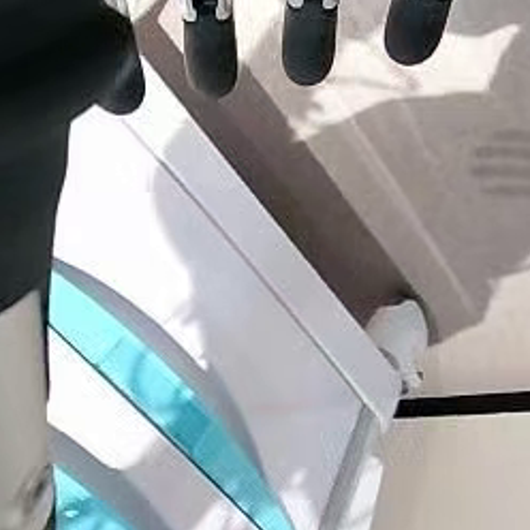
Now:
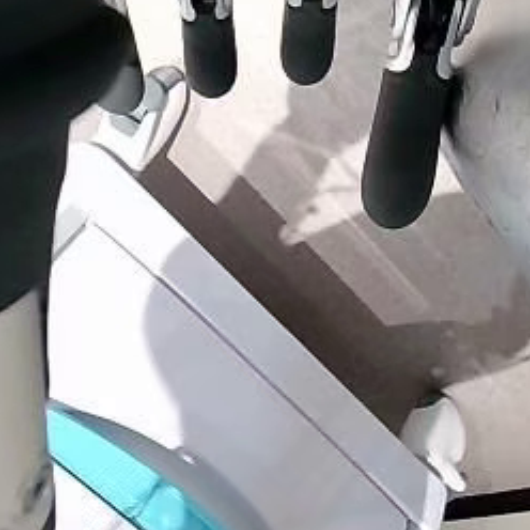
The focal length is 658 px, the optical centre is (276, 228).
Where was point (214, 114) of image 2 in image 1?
out of view
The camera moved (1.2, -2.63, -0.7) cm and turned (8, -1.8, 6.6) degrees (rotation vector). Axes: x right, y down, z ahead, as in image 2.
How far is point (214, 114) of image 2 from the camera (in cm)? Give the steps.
Match in image 1: out of view, so can't triangulate
Depth ≈ 80.4 cm
